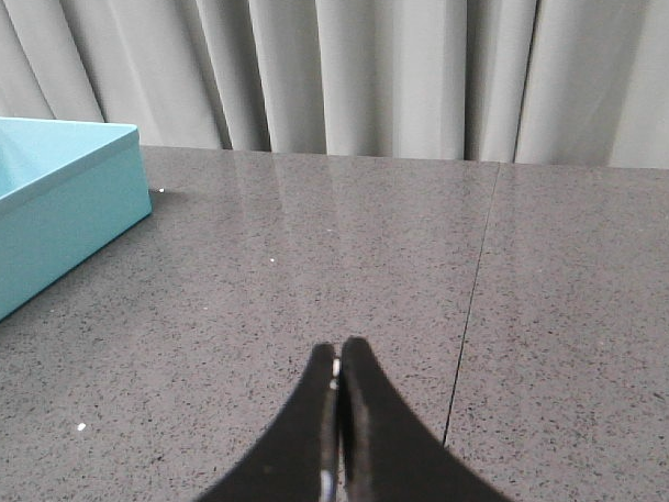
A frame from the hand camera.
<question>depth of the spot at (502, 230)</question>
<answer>About 53.0 cm</answer>
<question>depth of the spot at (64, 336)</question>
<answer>About 44.7 cm</answer>
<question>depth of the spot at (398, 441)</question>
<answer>About 7.6 cm</answer>
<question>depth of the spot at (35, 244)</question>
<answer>About 48.2 cm</answer>
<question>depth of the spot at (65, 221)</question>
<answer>About 50.6 cm</answer>
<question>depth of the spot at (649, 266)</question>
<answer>About 46.1 cm</answer>
